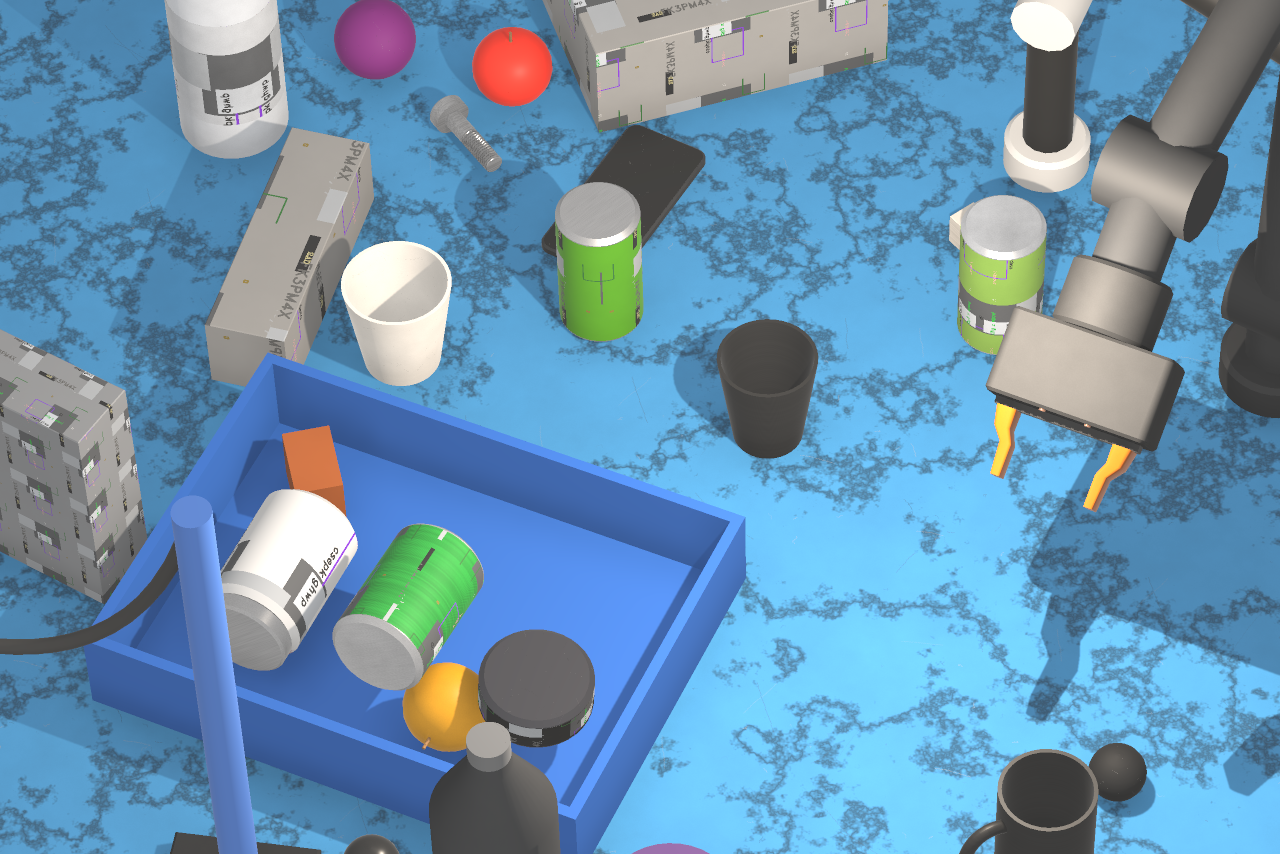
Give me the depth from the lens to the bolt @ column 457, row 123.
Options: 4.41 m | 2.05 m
4.41 m
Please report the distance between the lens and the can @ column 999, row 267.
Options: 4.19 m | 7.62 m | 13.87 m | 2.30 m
4.19 m
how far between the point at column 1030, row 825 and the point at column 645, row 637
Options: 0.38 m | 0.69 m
0.38 m
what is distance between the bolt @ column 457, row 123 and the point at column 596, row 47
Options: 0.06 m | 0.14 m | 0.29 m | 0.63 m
0.14 m
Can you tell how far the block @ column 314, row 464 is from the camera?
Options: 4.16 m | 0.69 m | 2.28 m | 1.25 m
4.16 m
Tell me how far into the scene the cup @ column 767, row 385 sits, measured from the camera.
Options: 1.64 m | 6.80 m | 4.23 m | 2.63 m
4.23 m
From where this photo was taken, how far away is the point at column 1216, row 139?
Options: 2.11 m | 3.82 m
3.82 m
